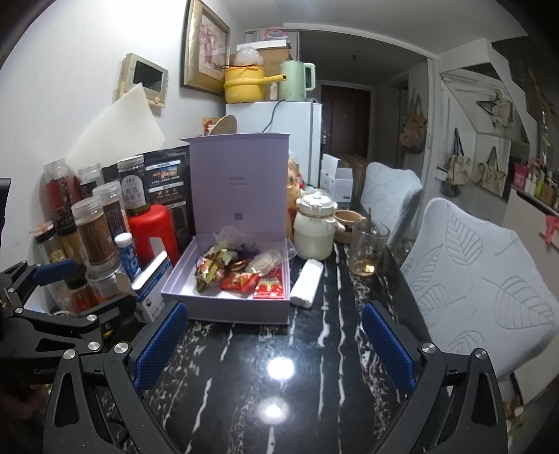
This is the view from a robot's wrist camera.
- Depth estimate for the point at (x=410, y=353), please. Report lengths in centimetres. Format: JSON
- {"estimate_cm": 6.6}
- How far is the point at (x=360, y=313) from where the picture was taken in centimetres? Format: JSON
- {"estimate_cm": 36.5}
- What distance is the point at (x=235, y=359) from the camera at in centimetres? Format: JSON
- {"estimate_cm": 28.3}
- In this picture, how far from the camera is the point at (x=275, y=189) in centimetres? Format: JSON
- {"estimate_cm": 46.8}
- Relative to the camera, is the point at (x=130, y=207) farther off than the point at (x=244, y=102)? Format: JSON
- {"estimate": false}
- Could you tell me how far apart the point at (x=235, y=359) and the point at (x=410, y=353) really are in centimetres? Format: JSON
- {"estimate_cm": 28.0}
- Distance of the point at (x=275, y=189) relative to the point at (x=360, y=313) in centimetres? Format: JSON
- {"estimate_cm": 31.4}
